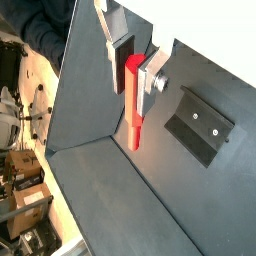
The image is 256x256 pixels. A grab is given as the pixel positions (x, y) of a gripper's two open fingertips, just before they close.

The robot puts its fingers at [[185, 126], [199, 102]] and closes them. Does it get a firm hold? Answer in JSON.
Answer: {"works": false, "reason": "finger_hits_object"}

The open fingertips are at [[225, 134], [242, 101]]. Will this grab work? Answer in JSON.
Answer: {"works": false, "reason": "off_balance"}

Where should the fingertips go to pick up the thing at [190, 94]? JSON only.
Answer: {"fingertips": [[203, 113], [211, 98]]}

